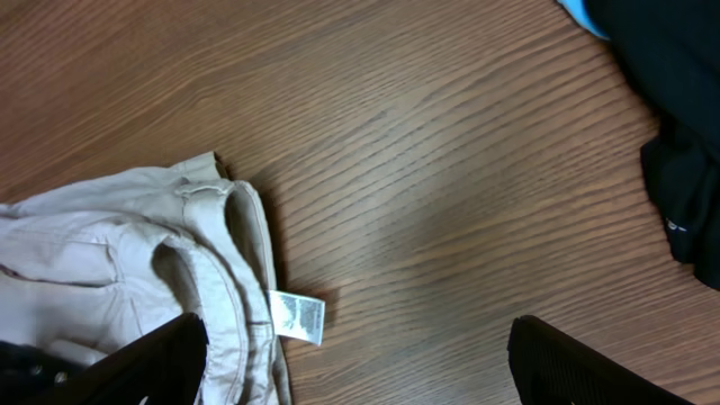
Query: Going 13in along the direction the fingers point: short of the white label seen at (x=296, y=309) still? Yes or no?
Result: no
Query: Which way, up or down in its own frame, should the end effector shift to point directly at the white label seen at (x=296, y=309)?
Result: down
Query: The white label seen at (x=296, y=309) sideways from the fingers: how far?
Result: left: 2.1in
